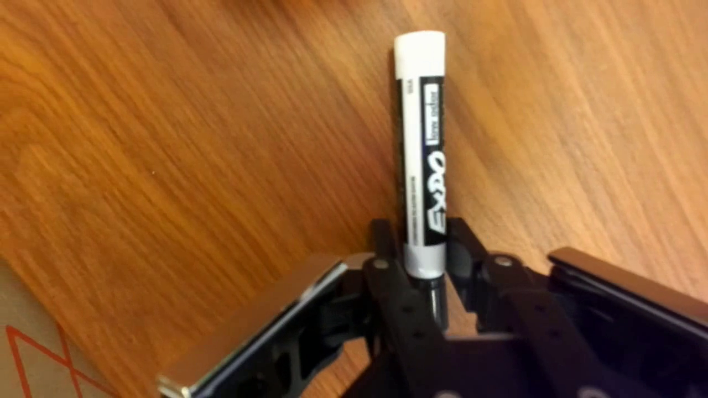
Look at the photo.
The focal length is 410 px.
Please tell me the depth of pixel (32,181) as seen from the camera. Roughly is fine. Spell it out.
seven inches

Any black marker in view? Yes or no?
yes

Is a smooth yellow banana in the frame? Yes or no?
no

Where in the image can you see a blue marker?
no blue marker visible

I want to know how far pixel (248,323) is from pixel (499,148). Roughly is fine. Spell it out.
five inches

